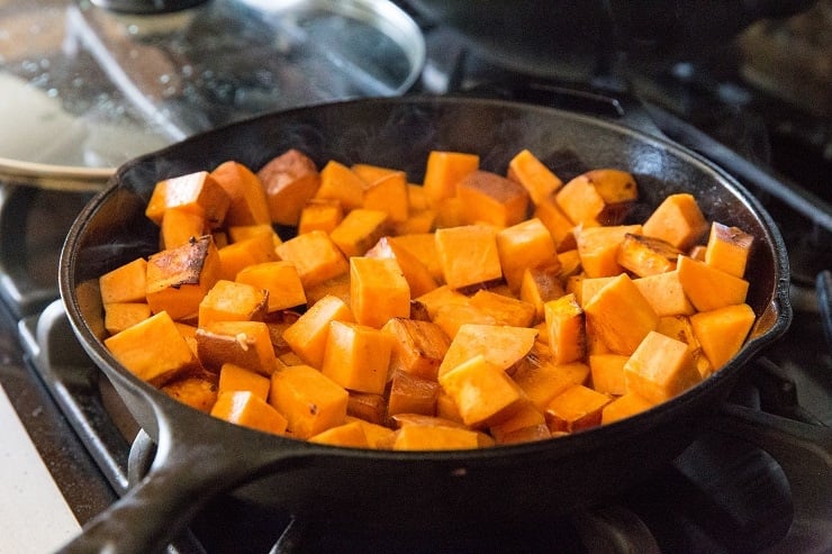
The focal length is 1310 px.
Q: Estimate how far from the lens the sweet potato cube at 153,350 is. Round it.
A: 22 inches
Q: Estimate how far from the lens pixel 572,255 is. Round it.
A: 26 inches
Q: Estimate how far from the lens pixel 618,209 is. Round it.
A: 27 inches
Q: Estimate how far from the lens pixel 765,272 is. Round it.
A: 24 inches
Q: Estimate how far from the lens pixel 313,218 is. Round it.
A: 27 inches
